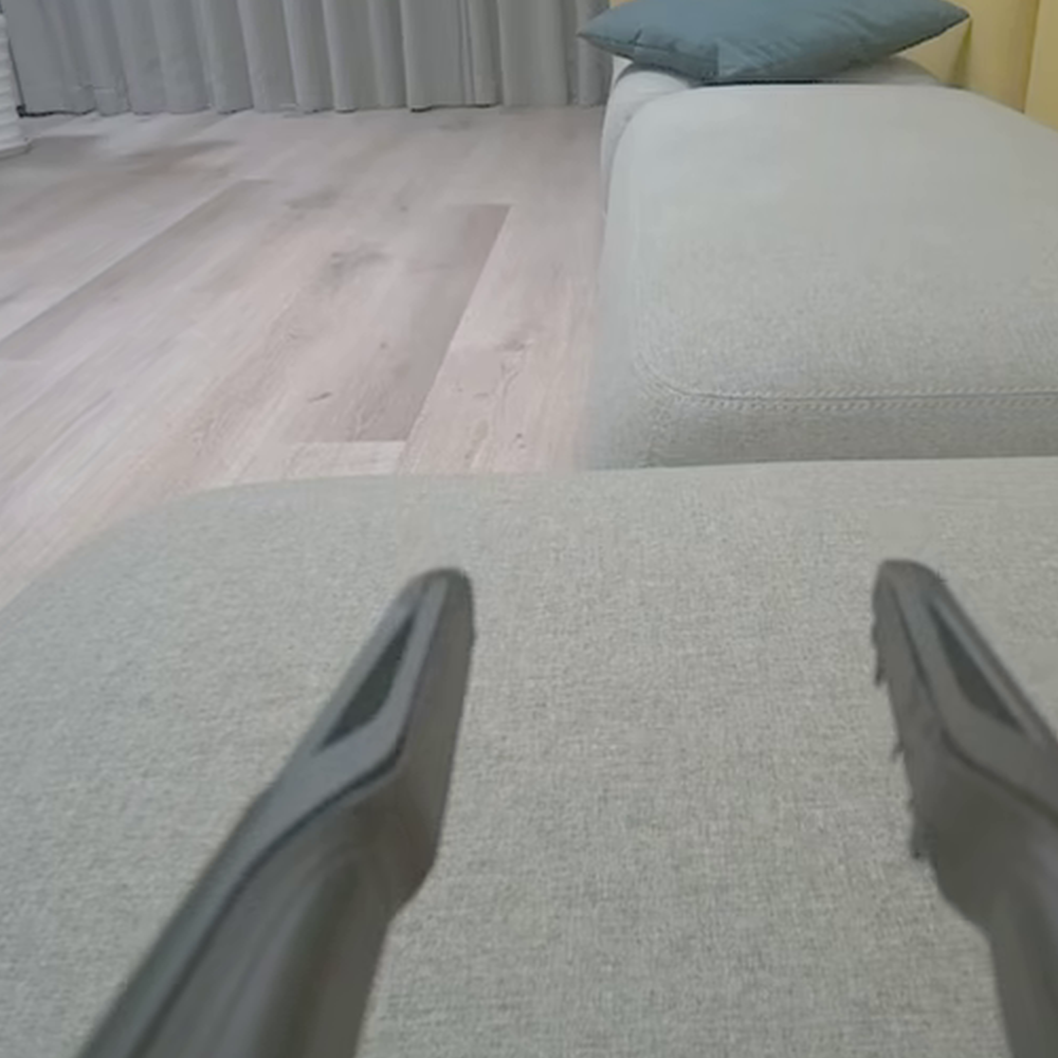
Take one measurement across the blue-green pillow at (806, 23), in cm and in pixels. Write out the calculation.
Actual size ≈ 63.9 cm
Endpoints: (584, 29), (963, 20)
Size in the image = √((963 − 584)² + (29 − 20)²) = 379 px
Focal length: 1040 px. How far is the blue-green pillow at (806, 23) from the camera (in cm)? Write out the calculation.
Depth = focal length × actual size ÷ size in the image = 1040 × 63.9 ÷ 379 = 175.3 cm
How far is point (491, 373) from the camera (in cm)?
150.6
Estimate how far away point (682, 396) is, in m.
0.631
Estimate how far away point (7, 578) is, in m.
1.046
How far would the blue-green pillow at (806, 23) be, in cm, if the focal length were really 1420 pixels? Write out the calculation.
Depth = focal length × actual size ÷ size in the image = 1420 × 63.9 ÷ 379 = 239.4 cm
